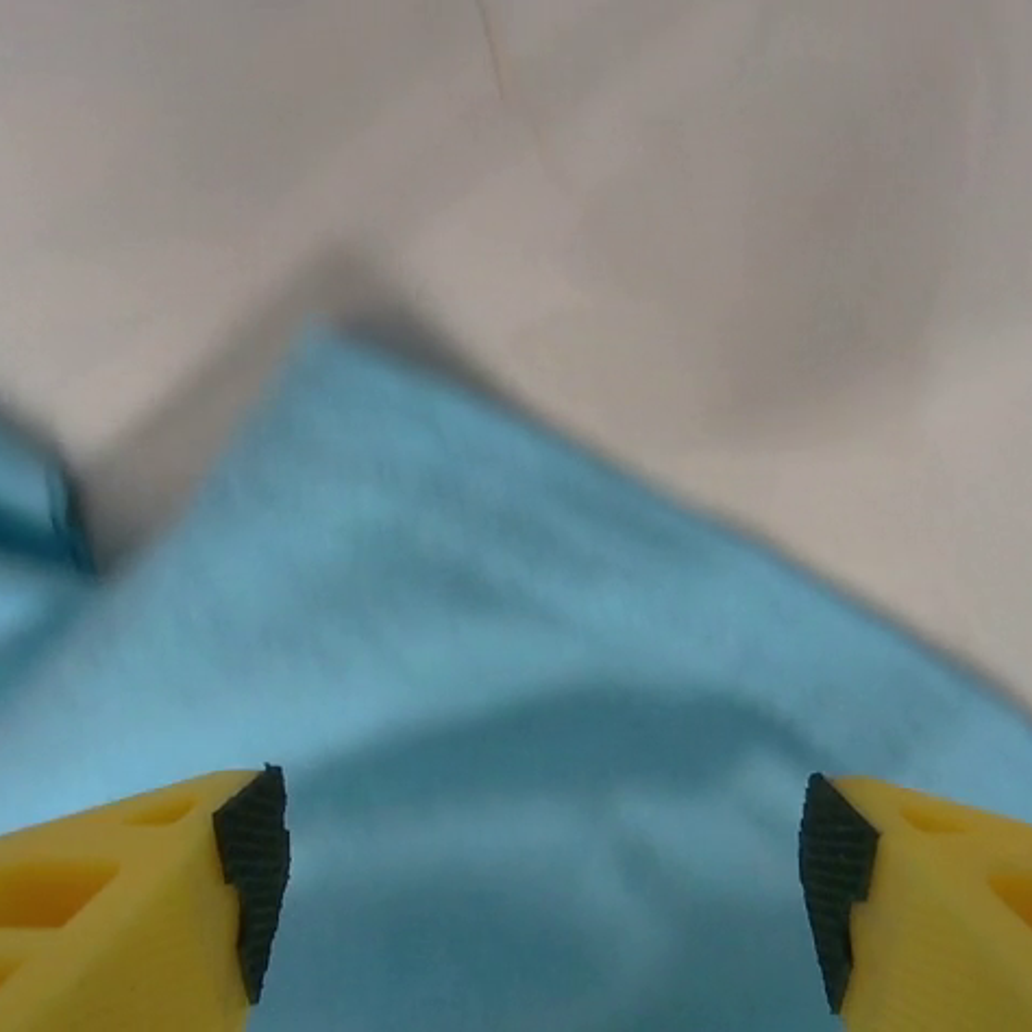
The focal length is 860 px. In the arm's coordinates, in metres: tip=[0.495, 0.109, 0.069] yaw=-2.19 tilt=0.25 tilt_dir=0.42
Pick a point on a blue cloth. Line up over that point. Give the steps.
Blue cloth: at (545, 699)
Going straight down, the gripper lands at: (610, 614)
Error right in the image ≈ -0.010 m
Error up in the image ≈ -0.018 m
Image right, in the arm's axes = (cos(yaw), sin(yaw)) = (cos(-2.19), sin(-2.19)) = (-0.580, -0.814)
Image up, in the arm's axes = (-sin(yaw), cos(yaw)) = (0.814, -0.580)
Move = error right * image right + error up * image up = -0.010 * (-0.580, -0.814) + (-0.018) * (0.814, -0.580) = (-0.009, 0.019) m
Goal = tip + move = (0.495, 0.109) + (-0.009, 0.019) = (0.486, 0.128) m
Distance to move = sqrt((-0.009)^2 + 0.019^2) = 0.021 m
Already lined up (within 0.02 m)? 0.021 >= 0.02, so no
